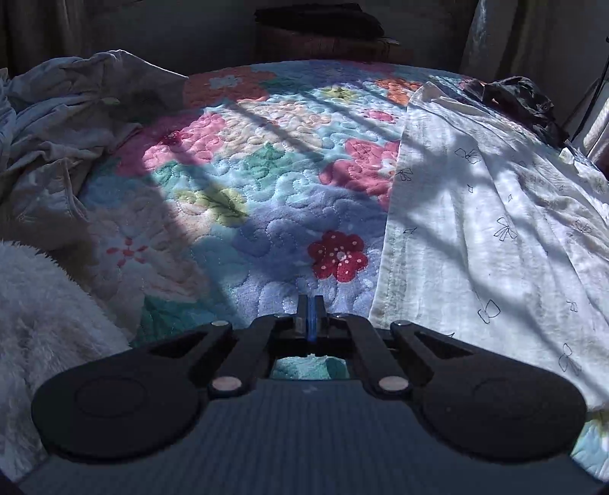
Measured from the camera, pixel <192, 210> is 24.4 cm away.
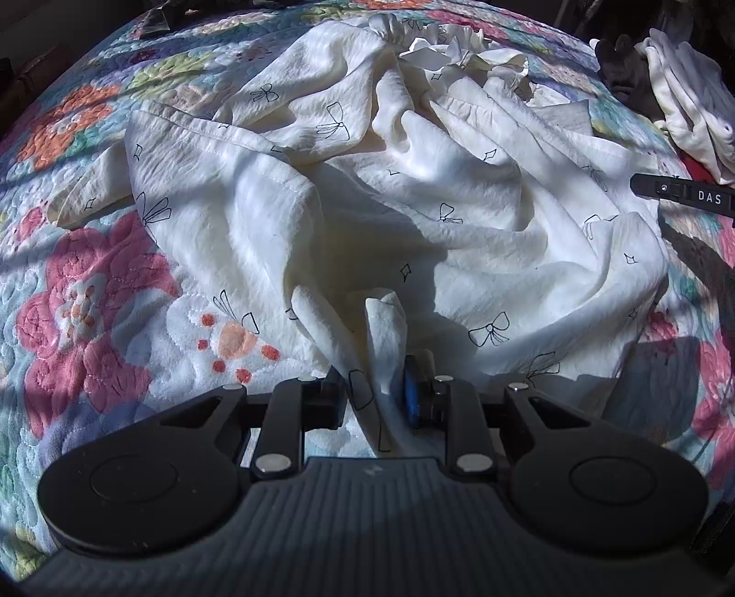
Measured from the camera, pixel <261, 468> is 5.8 cm away.
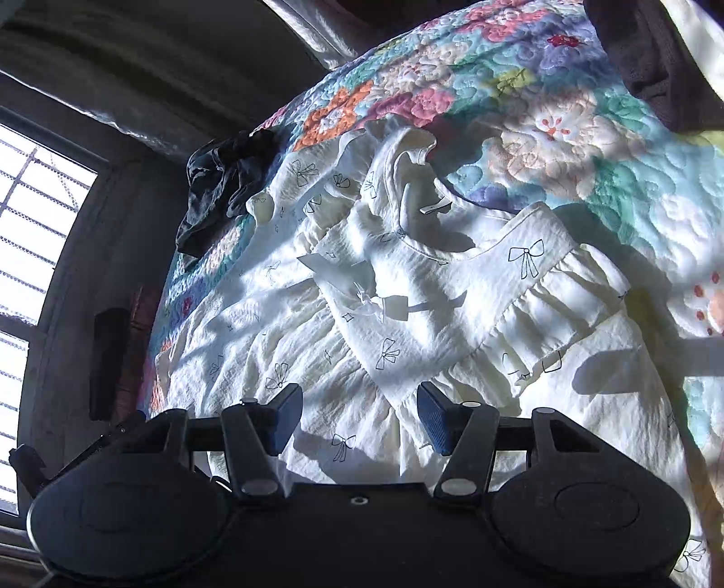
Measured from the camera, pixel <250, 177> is 58.0 cm away.
